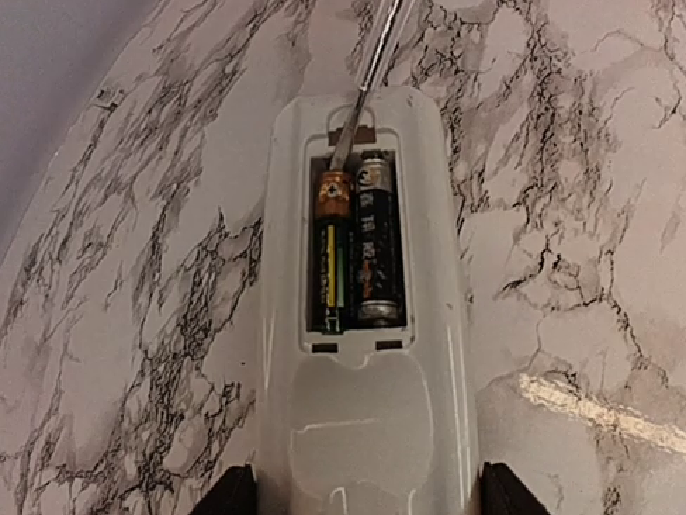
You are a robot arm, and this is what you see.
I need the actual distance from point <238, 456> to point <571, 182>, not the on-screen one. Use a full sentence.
The real-world distance between point <238, 456> and point <571, 182> is approximately 20.8cm.
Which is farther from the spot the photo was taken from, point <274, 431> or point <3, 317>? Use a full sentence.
In terms of distance to the camera, between point <274, 431> and point <3, 317> the larger belongs to point <3, 317>.
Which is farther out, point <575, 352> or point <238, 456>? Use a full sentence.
Seen from the camera, of point <575, 352> and point <238, 456> the further one is point <238, 456>.
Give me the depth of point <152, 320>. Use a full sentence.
Point <152, 320> sits 27.8cm from the camera.
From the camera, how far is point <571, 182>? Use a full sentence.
The camera sees point <571, 182> at a depth of 19.9cm.
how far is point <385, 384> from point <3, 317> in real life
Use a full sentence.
The real-world distance between point <3, 317> and point <385, 384> is approximately 43.0cm.
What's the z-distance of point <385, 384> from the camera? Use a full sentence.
The z-distance from the camera to point <385, 384> is 9.6cm.
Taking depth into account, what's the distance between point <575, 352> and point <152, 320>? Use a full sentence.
The vector from point <575, 352> to point <152, 320> has a length of 23.6cm.
